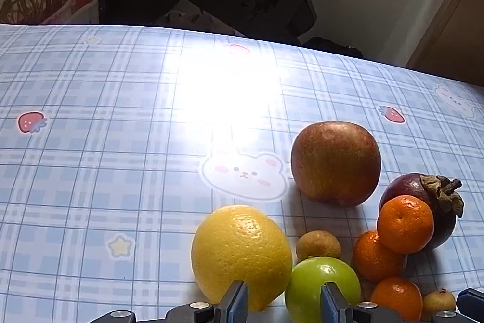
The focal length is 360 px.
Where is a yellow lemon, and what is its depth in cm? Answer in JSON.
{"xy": [237, 244], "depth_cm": 18.1}
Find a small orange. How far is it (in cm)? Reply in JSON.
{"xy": [406, 222], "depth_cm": 20.9}
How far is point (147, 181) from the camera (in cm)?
24.4
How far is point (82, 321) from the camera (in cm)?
18.1
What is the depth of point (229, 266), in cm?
17.9
